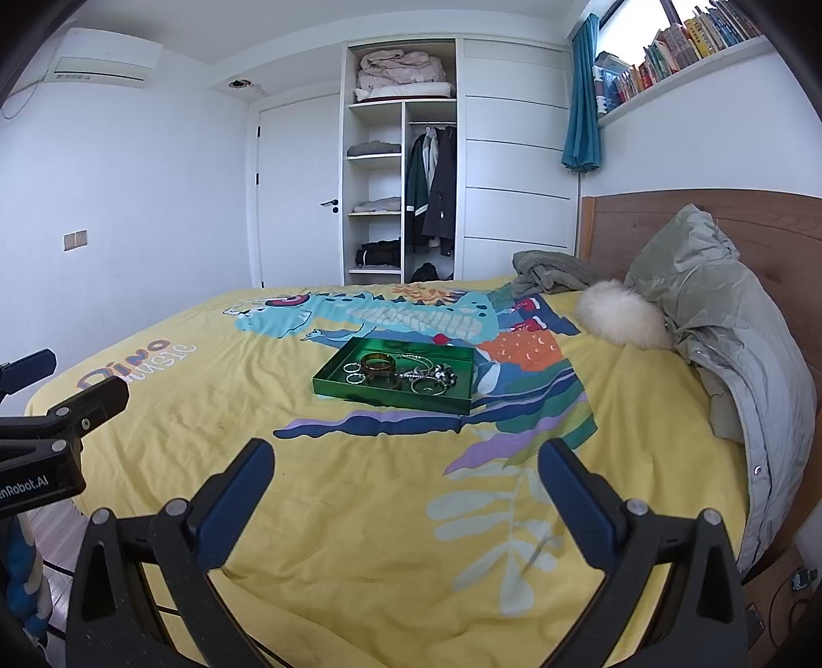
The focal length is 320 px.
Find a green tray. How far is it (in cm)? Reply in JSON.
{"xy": [329, 381], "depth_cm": 57.7}
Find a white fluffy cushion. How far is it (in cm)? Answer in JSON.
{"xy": [612, 312], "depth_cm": 55.4}
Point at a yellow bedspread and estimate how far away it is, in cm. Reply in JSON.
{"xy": [386, 546], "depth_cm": 29.8}
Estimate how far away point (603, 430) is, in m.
0.35
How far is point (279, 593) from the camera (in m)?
0.23
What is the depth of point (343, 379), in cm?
64.3
